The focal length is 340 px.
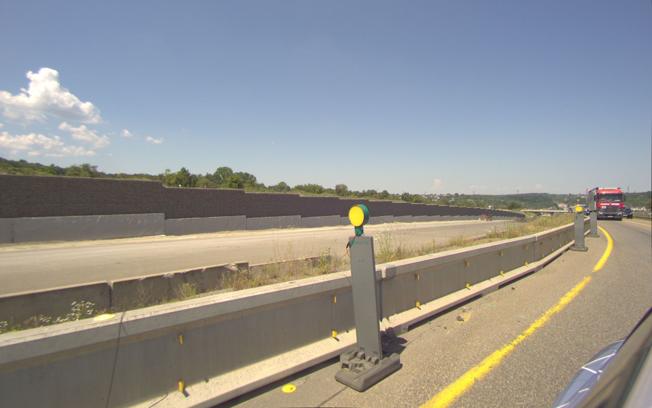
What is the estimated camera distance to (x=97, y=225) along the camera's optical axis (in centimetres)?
2810

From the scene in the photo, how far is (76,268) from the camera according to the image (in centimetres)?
1399

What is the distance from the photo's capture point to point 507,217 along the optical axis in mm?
19097

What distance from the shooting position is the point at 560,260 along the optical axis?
905 cm

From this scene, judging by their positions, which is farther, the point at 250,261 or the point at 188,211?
the point at 188,211

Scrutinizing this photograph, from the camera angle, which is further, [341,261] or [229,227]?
[229,227]

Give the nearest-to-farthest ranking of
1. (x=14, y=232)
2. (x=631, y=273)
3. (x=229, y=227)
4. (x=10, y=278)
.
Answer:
(x=631, y=273)
(x=10, y=278)
(x=14, y=232)
(x=229, y=227)

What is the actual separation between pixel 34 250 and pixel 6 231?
6411 millimetres

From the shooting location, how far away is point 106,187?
2892 cm

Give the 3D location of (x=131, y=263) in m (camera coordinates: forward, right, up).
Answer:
(15.24, -8.58, -2.75)

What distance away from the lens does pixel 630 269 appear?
25.8 ft

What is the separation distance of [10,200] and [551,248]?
3219cm

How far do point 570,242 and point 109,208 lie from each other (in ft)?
105

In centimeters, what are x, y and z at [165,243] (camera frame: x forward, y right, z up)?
(2451, -1131, -302)

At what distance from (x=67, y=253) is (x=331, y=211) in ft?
128

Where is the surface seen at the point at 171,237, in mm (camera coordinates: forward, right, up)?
(28715, -12797, -3087)

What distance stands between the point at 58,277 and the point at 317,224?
40056mm

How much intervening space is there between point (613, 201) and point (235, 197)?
1773 inches

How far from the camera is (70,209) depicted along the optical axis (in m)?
26.9

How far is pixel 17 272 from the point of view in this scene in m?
12.9

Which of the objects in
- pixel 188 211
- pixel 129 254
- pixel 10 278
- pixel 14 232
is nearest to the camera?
pixel 10 278

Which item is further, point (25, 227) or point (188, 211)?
point (188, 211)

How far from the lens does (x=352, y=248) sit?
71.4 feet
